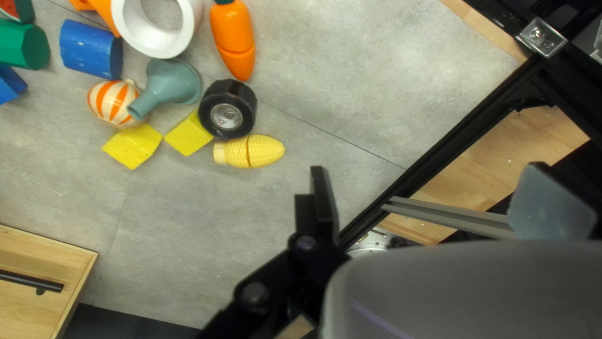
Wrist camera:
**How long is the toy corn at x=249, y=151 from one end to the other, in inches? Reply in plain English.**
From one end to the other, the toy corn at x=249, y=151 is roughly 3 in.

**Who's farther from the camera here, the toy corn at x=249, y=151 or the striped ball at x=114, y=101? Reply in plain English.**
Between the toy corn at x=249, y=151 and the striped ball at x=114, y=101, the more distant from the lens is the toy corn.

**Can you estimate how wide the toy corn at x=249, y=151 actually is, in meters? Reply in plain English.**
The estimated width of the toy corn at x=249, y=151 is 0.04 m.

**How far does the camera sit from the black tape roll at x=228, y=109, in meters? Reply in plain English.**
The depth of the black tape roll at x=228, y=109 is 0.33 m.

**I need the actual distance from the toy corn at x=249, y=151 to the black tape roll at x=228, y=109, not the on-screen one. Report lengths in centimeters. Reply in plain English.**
In the real scene, the toy corn at x=249, y=151 and the black tape roll at x=228, y=109 are separated by 5 cm, point to point.

